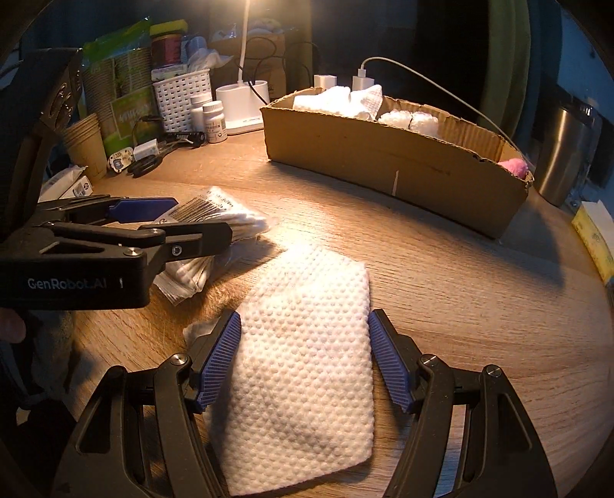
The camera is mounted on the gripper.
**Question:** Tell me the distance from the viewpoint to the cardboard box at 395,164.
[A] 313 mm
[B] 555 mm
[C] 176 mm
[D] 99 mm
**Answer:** [C] 176 mm

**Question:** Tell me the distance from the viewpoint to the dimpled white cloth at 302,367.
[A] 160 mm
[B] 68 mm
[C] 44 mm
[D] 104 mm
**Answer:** [D] 104 mm

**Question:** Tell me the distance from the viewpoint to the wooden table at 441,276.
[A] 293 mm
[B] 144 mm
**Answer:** [B] 144 mm

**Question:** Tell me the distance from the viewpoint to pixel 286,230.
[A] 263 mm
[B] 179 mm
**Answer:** [B] 179 mm

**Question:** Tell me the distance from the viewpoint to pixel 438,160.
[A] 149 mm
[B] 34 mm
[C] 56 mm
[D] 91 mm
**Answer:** [A] 149 mm

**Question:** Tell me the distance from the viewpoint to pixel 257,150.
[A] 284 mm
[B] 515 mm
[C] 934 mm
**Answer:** [A] 284 mm

